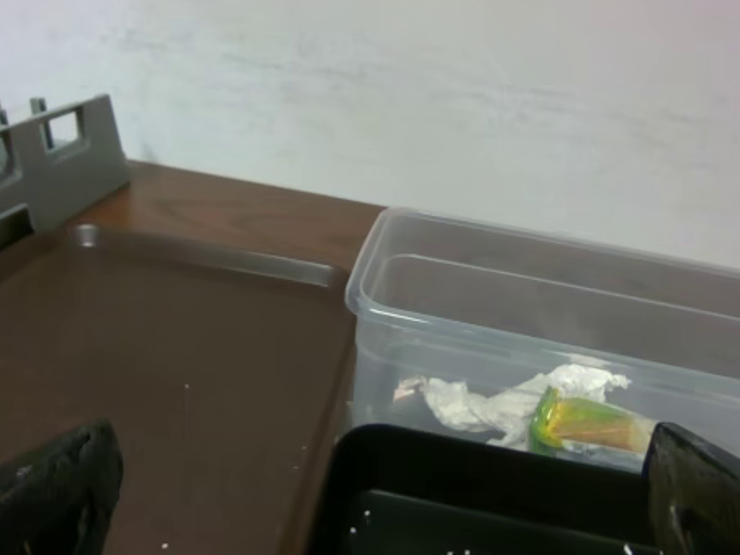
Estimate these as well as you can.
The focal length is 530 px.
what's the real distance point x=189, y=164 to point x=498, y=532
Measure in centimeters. Roughly 55 centimeters.
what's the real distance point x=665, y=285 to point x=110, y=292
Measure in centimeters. Roughly 40 centimeters.
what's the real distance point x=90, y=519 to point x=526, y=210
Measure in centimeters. Roughly 55 centimeters.
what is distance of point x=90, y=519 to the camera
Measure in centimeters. Roughly 9 centimeters.
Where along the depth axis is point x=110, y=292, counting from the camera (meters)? Roughly 0.41 meters.
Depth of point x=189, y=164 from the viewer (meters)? Roughly 0.65 meters.
